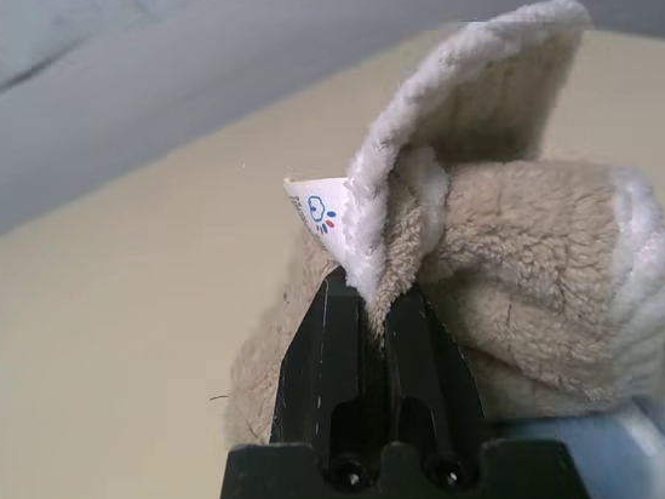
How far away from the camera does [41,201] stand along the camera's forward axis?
99.1 cm

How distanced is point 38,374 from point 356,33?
765 mm

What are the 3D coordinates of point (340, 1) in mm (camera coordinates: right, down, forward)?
(15, -451, 856)

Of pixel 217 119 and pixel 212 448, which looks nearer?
pixel 212 448

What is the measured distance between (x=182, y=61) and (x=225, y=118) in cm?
13.2

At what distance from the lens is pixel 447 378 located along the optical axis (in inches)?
3.24

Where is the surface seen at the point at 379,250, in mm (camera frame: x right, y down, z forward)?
(10, 0, 104)

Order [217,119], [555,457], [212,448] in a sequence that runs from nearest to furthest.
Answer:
[555,457]
[212,448]
[217,119]

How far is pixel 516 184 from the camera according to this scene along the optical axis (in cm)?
11.2

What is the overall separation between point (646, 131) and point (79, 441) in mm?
457

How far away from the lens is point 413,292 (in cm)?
10.3

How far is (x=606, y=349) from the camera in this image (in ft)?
0.36

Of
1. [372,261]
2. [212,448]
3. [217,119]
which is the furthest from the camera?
[217,119]

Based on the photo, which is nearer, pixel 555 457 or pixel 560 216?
pixel 555 457

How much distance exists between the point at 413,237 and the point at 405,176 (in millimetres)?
16

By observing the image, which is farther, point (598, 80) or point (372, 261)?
point (598, 80)

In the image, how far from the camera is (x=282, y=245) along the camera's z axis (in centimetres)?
44.2

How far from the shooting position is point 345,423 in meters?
0.08

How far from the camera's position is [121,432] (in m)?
0.30

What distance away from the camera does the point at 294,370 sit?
9.0 centimetres

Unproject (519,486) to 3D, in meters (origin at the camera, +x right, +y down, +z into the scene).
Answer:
(0.025, 0.031, 0.064)

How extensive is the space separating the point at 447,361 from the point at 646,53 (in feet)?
1.73

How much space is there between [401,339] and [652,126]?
0.36 meters
